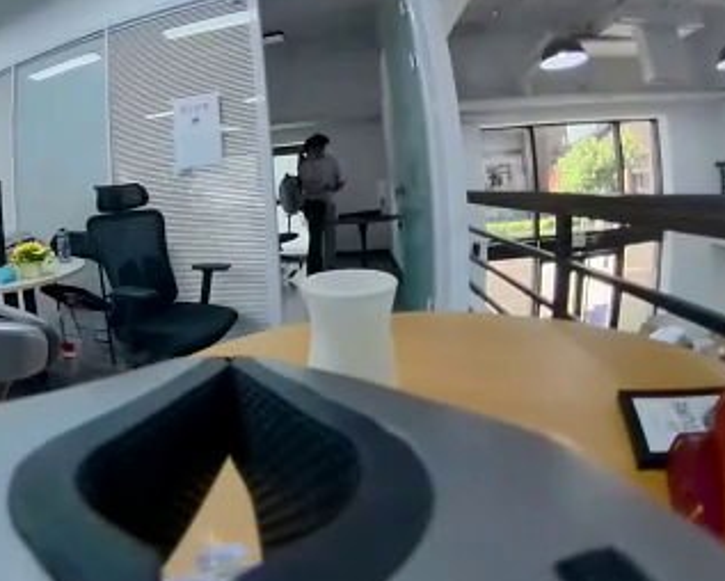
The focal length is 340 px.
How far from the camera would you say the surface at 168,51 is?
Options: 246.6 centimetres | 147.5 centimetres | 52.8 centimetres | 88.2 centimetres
147.5 centimetres
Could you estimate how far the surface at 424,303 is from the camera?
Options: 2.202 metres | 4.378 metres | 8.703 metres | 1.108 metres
2.202 metres
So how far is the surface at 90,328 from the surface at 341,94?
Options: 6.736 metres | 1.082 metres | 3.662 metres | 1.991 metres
3.662 metres
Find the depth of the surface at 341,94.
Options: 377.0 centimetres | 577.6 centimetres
377.0 centimetres
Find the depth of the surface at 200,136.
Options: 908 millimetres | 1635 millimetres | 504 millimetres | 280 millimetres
1635 millimetres
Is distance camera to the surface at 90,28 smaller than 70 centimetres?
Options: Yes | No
No
